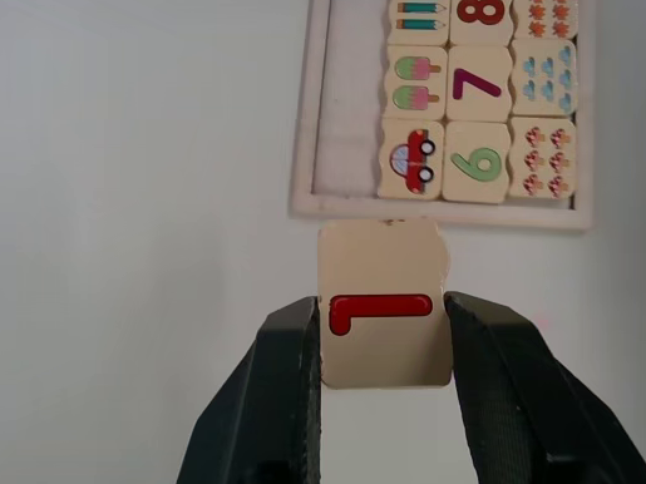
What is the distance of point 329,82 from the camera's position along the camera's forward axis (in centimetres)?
22.9

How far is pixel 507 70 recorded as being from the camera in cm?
21.9

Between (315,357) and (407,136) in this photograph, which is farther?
(407,136)

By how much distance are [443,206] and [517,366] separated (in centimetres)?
15.1

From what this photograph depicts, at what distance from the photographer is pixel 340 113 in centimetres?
22.5

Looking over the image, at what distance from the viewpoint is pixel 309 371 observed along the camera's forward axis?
0.071 metres

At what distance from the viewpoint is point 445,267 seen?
0.328ft

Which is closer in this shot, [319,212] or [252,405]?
[252,405]

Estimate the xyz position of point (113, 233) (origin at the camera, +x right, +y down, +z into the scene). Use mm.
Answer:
(-97, -4, 230)

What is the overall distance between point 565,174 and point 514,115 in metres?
0.034

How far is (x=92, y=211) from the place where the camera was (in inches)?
9.18

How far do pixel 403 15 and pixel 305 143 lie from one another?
2.95 inches

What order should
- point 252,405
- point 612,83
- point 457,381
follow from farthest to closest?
point 612,83
point 457,381
point 252,405

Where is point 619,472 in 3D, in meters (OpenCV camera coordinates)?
(0.036, 0.028, 0.057)

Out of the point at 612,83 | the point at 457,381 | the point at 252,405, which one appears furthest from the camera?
the point at 612,83

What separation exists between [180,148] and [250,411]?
190mm

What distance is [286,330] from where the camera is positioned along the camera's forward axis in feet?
0.261

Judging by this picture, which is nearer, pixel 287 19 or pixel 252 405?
pixel 252 405

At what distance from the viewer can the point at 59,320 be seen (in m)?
0.226

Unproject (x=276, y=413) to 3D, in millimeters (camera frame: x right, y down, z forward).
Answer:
(-6, 22, 63)

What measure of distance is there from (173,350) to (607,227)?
0.641 ft

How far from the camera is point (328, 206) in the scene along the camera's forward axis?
0.220 meters

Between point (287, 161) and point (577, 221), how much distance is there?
0.424 feet
